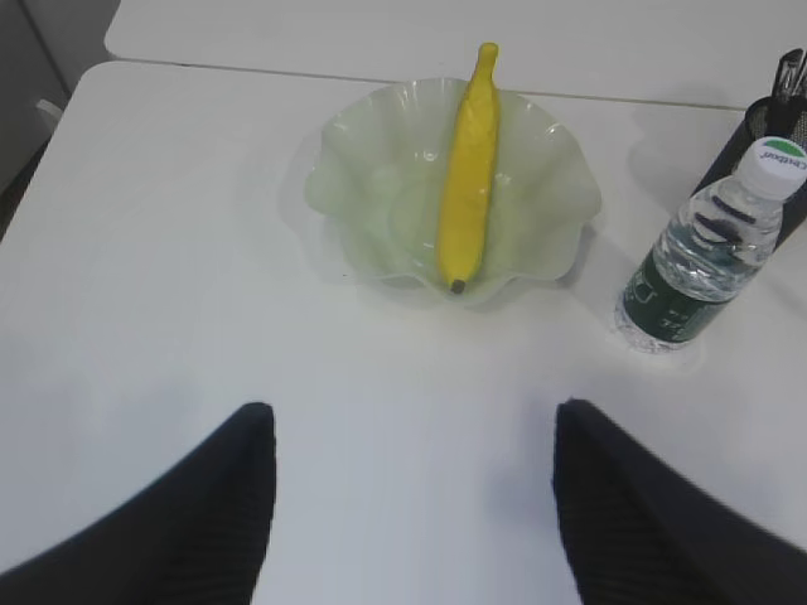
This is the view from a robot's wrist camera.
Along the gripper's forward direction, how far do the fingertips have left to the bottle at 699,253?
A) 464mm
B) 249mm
B
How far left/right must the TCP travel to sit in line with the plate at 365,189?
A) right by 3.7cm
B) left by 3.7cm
B
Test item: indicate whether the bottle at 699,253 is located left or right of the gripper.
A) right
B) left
A
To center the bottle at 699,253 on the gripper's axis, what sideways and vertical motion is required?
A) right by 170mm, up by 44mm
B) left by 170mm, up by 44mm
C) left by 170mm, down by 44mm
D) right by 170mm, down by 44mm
D
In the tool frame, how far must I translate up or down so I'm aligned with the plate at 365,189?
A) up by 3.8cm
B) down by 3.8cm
B
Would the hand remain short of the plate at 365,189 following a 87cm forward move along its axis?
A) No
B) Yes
A
